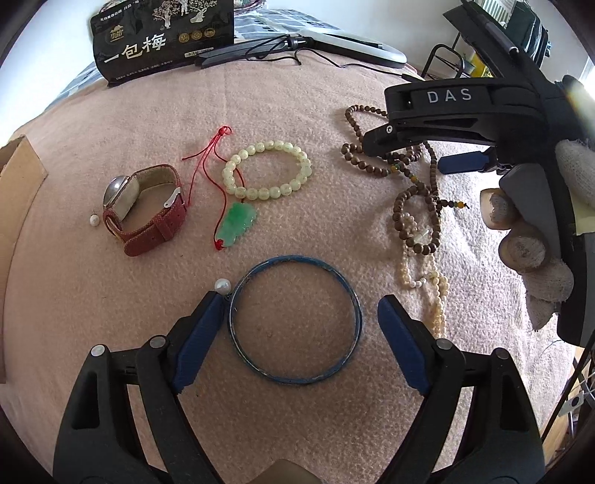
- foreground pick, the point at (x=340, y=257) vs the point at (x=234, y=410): The point at (x=234, y=410)
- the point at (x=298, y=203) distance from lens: 15 centimeters
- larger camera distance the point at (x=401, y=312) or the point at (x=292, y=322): The point at (x=292, y=322)
